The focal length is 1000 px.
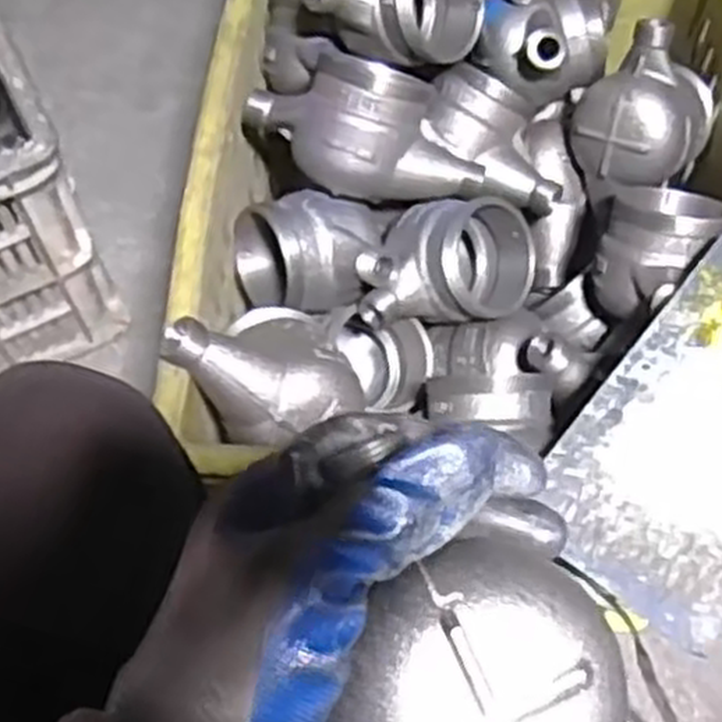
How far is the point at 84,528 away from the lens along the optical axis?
394 millimetres

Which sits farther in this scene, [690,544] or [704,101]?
[704,101]

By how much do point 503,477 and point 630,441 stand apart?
25.8cm

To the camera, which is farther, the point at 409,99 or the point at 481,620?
the point at 409,99

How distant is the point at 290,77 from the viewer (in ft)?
2.399

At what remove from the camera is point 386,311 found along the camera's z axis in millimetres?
650

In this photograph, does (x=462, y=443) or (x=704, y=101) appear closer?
(x=462, y=443)

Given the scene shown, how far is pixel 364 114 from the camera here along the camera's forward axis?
2.057 ft

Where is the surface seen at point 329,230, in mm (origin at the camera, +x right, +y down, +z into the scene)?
(-20, -86, 657)

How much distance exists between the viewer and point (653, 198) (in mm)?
671

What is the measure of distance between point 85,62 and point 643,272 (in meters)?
0.681

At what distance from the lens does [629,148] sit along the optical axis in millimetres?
672

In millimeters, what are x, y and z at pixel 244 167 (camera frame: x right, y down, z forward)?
(-83, -139, 720)

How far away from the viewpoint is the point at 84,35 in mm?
1059

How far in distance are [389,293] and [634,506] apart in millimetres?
216

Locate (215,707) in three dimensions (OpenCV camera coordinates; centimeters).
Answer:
(-3.4, 8.2, 23.9)

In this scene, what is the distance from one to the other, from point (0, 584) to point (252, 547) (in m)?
0.182

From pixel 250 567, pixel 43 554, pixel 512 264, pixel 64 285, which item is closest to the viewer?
pixel 250 567

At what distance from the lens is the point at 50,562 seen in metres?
0.391

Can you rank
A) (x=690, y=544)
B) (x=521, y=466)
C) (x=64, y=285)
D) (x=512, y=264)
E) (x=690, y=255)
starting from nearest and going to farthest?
(x=521, y=466) → (x=690, y=544) → (x=690, y=255) → (x=512, y=264) → (x=64, y=285)

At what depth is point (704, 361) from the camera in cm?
55.6

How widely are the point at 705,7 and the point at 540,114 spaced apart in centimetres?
14.4

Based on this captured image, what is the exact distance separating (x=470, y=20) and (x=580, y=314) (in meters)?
0.217
